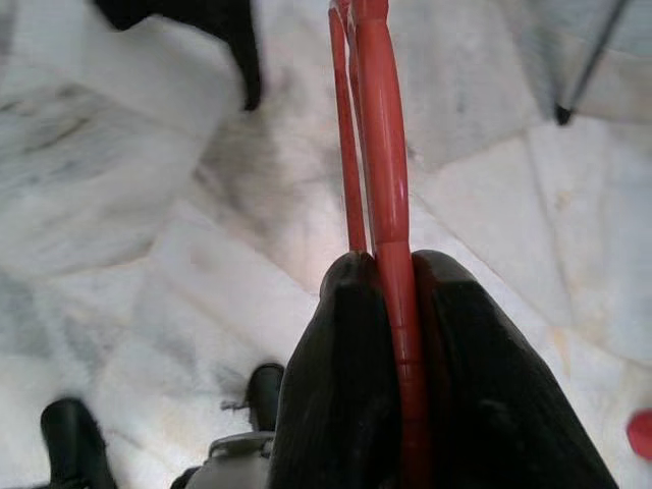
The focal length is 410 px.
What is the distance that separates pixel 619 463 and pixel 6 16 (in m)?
1.289

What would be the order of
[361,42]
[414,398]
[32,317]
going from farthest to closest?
[32,317]
[361,42]
[414,398]

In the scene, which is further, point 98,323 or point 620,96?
point 620,96

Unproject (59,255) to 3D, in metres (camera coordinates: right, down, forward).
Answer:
(-0.421, 0.020, 0.644)

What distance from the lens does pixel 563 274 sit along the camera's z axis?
720 millimetres

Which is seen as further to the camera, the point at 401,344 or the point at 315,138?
the point at 315,138

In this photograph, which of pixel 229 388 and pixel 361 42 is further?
pixel 229 388

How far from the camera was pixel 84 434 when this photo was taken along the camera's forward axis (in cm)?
60.5

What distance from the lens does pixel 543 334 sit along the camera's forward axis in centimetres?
70.3

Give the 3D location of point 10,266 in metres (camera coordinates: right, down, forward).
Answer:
(-0.493, 0.037, 0.637)

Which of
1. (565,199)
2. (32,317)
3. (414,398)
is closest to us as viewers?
(414,398)

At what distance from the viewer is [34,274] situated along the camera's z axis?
2.091 feet

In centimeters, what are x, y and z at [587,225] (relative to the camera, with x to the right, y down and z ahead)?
(47.2, -3.1, 74.1)

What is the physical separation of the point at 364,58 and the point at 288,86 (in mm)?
664

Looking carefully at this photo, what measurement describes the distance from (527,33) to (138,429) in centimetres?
99.0

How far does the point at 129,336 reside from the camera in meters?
0.634

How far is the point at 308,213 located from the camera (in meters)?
0.679

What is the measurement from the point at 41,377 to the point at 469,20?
0.961m

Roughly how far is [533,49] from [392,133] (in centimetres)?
88.7

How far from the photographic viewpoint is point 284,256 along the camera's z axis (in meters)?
0.667

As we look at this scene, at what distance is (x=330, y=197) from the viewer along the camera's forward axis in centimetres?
68.6

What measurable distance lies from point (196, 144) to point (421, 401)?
68.4 centimetres

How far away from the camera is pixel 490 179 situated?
0.726 metres
